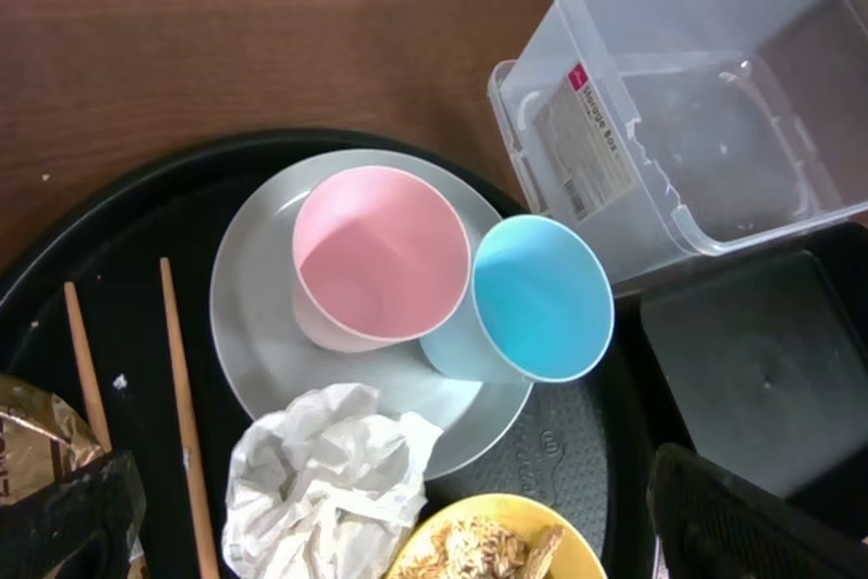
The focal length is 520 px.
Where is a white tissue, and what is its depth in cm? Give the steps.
Location: (328, 460)
Opposite edges: (229, 481), (421, 481)
Span in the image = 421 - 229 = 192 px
Physical span ~ 8.0 cm
Depth = focal length * physical span / span in the image = 520 * 8.0 / 192 = 21.7 cm
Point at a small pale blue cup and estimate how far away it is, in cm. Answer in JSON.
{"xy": [524, 332], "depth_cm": 26.5}
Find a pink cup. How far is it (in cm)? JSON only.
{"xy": [357, 311], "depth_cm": 28.7}
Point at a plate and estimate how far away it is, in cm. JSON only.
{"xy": [275, 367], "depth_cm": 26.9}
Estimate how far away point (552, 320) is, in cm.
25.8
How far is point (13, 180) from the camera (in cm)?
26.5
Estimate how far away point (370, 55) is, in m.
0.367
